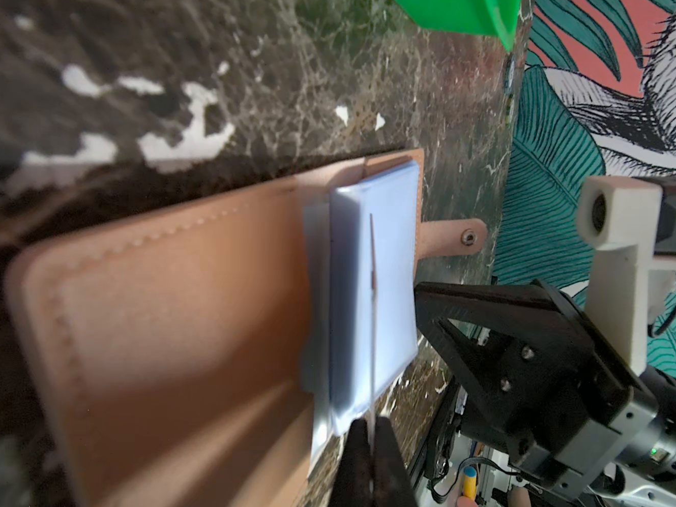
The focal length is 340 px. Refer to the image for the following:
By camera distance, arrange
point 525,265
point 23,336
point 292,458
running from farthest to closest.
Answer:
point 525,265 → point 292,458 → point 23,336

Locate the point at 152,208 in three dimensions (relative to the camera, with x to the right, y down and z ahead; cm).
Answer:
(-3.5, -0.8, 6.9)

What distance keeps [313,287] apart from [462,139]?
200mm

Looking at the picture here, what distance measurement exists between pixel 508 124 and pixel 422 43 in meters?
0.33

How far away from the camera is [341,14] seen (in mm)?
104

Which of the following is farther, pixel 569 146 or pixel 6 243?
pixel 569 146

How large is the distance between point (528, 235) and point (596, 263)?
470 mm

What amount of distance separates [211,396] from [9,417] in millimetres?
30

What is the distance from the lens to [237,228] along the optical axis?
74 mm

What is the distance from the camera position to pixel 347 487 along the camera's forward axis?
7.0 cm

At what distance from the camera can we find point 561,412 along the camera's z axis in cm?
16.0

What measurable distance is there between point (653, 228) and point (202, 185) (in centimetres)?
18.1

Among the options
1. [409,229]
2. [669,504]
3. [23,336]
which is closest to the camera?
[23,336]

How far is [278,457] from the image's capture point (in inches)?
4.16

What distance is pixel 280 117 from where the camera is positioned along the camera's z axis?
92mm

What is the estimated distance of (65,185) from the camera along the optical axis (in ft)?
0.19

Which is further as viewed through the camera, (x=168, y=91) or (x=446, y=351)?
(x=446, y=351)

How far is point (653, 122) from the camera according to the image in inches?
18.24

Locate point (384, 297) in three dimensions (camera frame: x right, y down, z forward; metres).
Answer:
(0.020, 0.017, 0.144)

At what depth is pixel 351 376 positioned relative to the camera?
12.9 cm

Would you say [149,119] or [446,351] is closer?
[149,119]

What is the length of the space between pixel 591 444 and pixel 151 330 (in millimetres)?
180

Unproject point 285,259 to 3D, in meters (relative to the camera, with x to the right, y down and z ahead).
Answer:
(-0.013, 0.001, 0.092)
